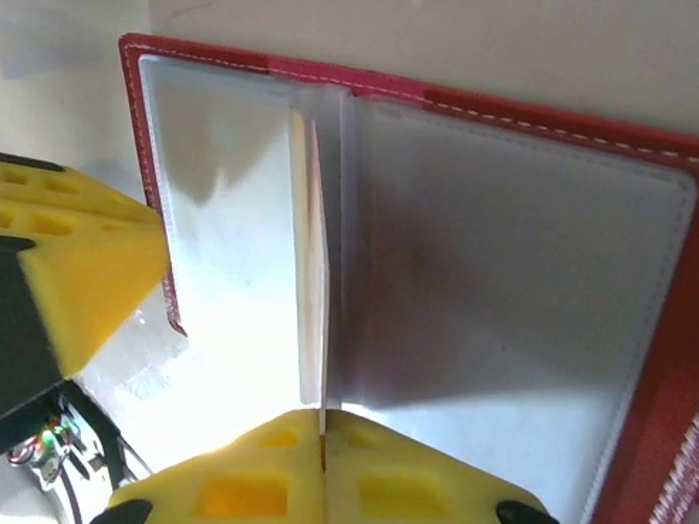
Compute the depth difference, the surface at 202,94 minus the surface at 500,262. 1.3 inches
Determine the additional camera distance of the surface at 191,48 over the surface at 348,40. 1.2 inches
So how far away from us is the surface at 434,210 in this picture? 4.1 inches
How far are the surface at 191,48 and the surface at 202,94 from each other? 0.6 inches
The surface at 201,64 and the surface at 618,70: which one is nearer to the camera? the surface at 618,70
Estimate the real-world distance between the surface at 618,70 and the surface at 201,64. 3.7 inches
how far between the surface at 500,262 and the surface at 434,210 0.6 inches
